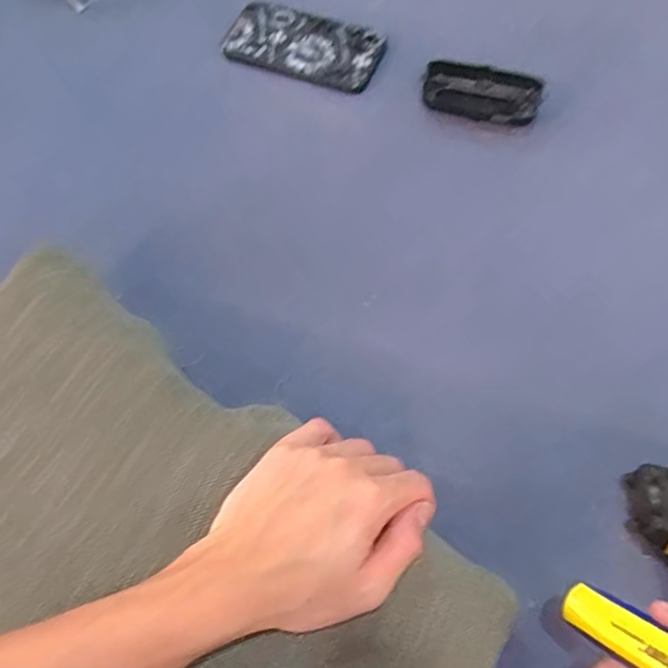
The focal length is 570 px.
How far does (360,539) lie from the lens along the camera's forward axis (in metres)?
0.311

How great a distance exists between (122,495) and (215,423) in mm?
71

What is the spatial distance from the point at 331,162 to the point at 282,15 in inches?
8.88

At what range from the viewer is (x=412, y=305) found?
0.464 metres

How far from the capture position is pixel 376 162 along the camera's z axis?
508mm

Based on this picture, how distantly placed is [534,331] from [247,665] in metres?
0.307

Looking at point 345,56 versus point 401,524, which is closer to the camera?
point 401,524

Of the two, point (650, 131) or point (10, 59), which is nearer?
point (650, 131)

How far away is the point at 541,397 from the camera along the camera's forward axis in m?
0.427

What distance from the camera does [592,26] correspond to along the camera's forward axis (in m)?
0.584

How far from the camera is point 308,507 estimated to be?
1.036ft

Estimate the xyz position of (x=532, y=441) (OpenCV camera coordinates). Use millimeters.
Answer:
(146, 79, 418)

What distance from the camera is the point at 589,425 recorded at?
419mm

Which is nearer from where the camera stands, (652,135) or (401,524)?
(401,524)

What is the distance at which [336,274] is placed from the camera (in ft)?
1.550

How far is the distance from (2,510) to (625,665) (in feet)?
1.227

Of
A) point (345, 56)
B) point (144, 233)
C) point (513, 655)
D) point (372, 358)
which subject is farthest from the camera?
point (345, 56)

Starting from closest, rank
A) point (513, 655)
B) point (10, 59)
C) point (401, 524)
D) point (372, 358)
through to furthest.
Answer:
1. point (401, 524)
2. point (513, 655)
3. point (372, 358)
4. point (10, 59)

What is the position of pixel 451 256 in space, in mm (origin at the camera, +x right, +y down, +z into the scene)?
(99, -66, 480)

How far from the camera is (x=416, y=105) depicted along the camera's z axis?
1.817 ft

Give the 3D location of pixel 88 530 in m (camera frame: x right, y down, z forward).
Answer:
(-0.152, 0.121, 0.351)

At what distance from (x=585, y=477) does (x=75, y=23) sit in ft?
2.273

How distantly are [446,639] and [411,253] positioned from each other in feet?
0.945
